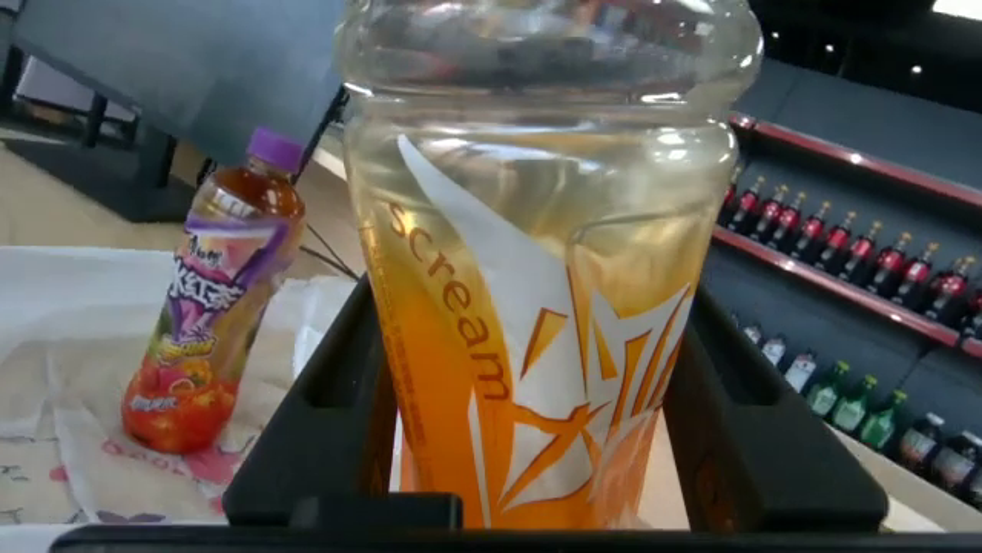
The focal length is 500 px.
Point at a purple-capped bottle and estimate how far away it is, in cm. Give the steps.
Position in the image: (207, 338)
Endpoints: (155, 450), (280, 136)
Size in pixels = sqrt((280 - 155)^2 + (450 - 136)^2) = 338 px
Physical size ≈ 22.1 cm
Distance = focal length * physical size / size in pixels = 500 * 22.1 / 338 = 32.7 cm
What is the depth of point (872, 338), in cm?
168.3
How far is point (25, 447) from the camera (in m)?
0.292
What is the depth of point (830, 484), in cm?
6.6
